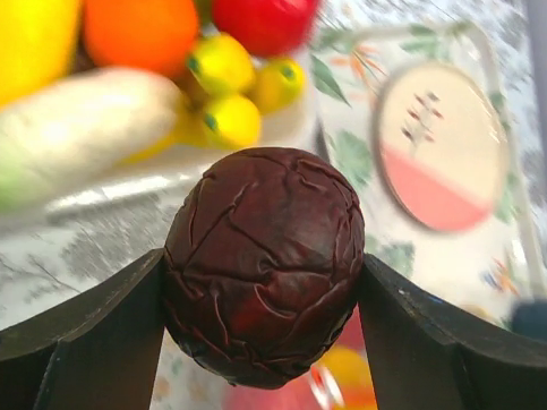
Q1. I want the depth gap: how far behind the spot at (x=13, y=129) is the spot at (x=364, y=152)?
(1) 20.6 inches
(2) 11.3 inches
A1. (2) 11.3 inches

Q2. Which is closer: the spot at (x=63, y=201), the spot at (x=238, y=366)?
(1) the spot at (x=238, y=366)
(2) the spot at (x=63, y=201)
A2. (1) the spot at (x=238, y=366)

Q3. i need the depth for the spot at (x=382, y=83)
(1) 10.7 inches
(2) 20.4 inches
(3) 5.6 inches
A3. (2) 20.4 inches

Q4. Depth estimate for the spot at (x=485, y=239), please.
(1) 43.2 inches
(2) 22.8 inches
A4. (2) 22.8 inches

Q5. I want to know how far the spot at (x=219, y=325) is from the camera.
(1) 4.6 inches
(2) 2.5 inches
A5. (1) 4.6 inches

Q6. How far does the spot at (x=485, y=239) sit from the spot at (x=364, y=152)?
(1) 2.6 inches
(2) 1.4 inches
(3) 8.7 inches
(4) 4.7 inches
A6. (3) 8.7 inches

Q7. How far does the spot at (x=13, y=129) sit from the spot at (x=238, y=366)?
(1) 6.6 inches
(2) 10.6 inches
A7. (1) 6.6 inches

